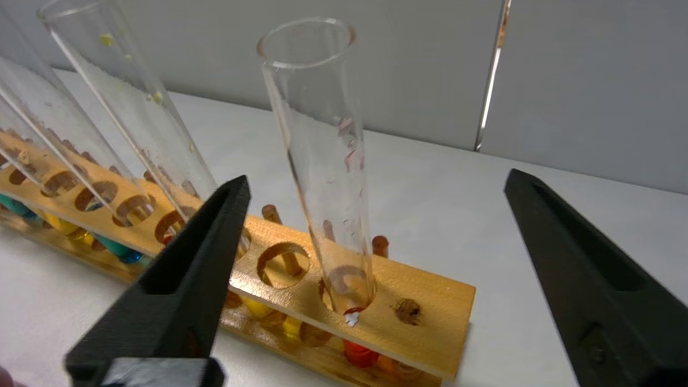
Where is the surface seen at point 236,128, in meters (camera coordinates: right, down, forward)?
(-0.113, -0.069, 0.383)

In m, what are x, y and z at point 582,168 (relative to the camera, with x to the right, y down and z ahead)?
(0.190, -0.020, 0.283)

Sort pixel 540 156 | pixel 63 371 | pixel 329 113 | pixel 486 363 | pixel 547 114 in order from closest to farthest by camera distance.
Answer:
pixel 329 113 → pixel 486 363 → pixel 63 371 → pixel 547 114 → pixel 540 156

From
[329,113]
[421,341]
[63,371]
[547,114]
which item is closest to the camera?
[329,113]

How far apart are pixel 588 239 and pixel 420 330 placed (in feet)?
0.206

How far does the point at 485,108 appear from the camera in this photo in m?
0.286

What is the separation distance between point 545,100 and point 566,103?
0.014 meters

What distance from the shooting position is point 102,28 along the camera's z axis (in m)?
0.089

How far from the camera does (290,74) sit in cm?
6.0

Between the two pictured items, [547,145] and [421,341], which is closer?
[421,341]

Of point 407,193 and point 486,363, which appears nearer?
point 486,363

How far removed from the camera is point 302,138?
7.2 cm

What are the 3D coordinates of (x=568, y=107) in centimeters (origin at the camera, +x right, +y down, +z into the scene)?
(16.1, -6.2, 25.6)

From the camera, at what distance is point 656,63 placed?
215 mm

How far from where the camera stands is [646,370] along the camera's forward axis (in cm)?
6.5

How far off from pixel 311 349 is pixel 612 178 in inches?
10.27

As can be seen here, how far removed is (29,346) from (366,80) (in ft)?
1.014

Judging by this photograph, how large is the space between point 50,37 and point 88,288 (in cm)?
42.0

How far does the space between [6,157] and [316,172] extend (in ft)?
0.616

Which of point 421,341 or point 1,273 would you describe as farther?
point 1,273

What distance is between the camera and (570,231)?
0.097 meters

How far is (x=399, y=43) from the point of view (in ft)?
0.917

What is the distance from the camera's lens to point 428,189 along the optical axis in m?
0.292
